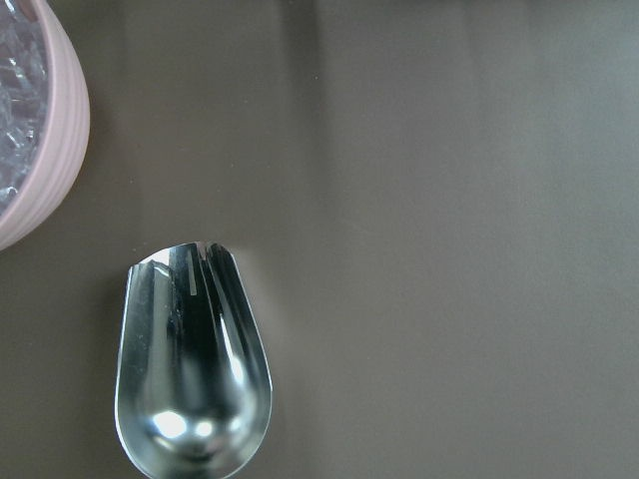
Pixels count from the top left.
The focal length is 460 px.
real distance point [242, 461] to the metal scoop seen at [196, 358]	69 millimeters
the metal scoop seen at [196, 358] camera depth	296 millimeters
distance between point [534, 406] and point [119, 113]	346 millimeters
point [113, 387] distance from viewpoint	319 millimeters
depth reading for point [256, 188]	317 millimeters
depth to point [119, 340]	319 millimeters
